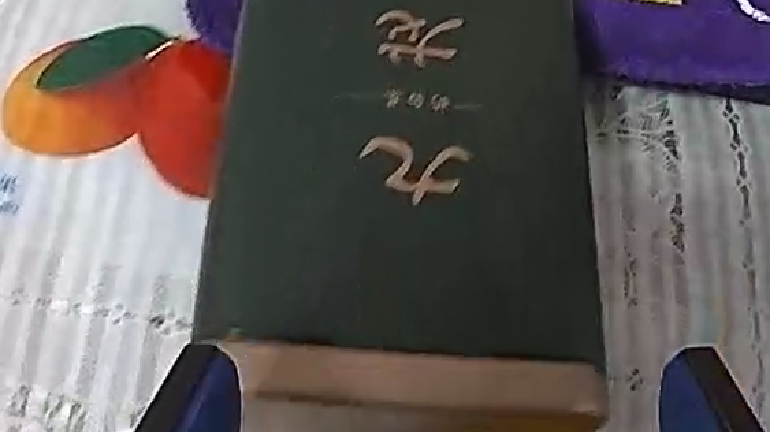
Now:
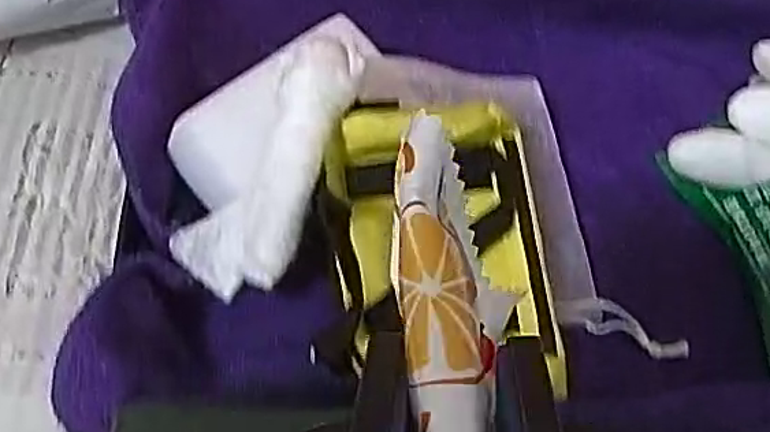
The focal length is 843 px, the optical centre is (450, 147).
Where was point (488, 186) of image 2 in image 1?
out of view
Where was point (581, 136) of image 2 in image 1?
out of view
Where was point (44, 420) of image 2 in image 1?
out of view
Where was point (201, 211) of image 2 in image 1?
out of view
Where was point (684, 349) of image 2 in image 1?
out of view
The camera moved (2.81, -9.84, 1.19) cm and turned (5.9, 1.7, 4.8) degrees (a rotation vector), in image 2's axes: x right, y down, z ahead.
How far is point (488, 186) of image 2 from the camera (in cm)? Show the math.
Same point in image 1: out of view, so can't triangulate
Depth ≈ 27.8 cm
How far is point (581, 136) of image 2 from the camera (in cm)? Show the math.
Same point in image 1: out of view, so can't triangulate
Depth ≈ 34.6 cm
